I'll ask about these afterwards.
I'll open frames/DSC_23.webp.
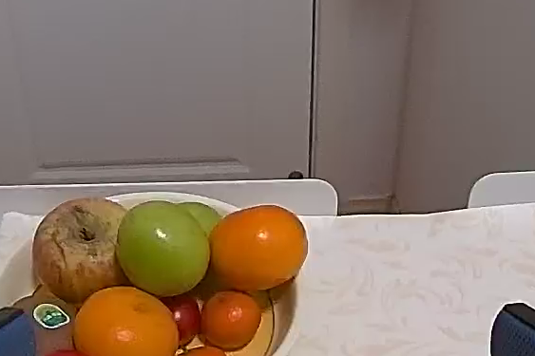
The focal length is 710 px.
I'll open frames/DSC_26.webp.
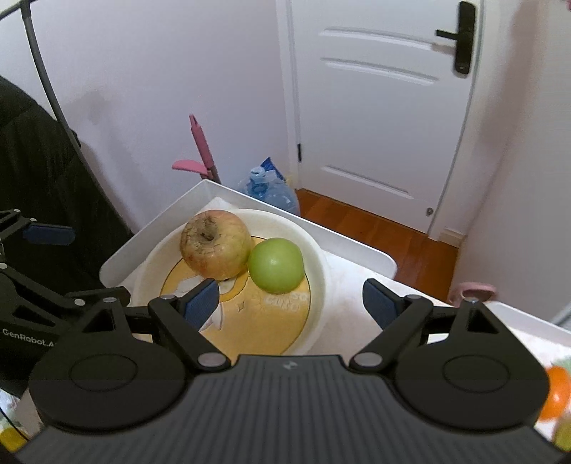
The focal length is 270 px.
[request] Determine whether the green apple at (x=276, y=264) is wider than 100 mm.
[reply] no
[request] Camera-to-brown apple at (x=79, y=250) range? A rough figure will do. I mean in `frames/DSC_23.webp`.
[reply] approximately 409 mm
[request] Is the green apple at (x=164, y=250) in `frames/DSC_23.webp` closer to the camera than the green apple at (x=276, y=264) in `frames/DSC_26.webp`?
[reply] no
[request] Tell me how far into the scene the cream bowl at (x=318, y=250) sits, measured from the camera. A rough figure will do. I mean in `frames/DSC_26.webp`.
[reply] approximately 259 mm
